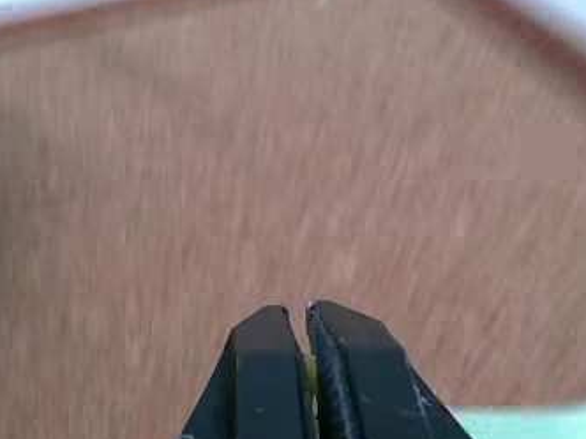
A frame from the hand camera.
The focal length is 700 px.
What's the range from the camera to pixel x=537, y=268? Somewhere near 14.4 cm.
Between pixel x=4, y=18 and pixel x=172, y=178, how far is it? 11.8 cm
What's the range from the camera to pixel x=507, y=409? Somewhere near 11.9 cm.
how far between pixel x=67, y=381 and pixel x=537, y=268 About 9.5 cm, straight-line.
Estimate how far from the lens pixel x=172, y=178 is. I'd estimate 16.8 cm.
Pick the farther one: pixel x=173, y=334 or pixel x=131, y=111. Pixel x=131, y=111.
Pixel x=67, y=381 or pixel x=4, y=18: which one is farther away from the camera? The farther one is pixel x=4, y=18.
If you measured straight from pixel x=173, y=334 to pixel x=131, y=111 with a ruler, what would you get? 8.3 cm
